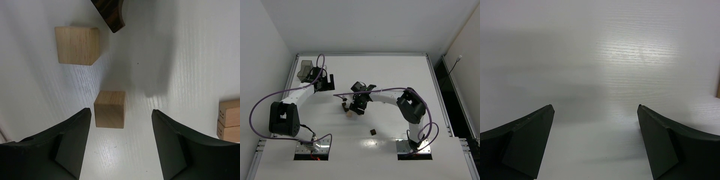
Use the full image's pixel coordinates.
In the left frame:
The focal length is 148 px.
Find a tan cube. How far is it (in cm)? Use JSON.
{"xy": [109, 109], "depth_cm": 14.4}
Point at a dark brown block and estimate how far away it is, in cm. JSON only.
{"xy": [109, 12], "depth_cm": 10.8}
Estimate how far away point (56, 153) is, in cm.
7.4
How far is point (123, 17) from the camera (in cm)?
13.3
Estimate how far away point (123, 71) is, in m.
0.155
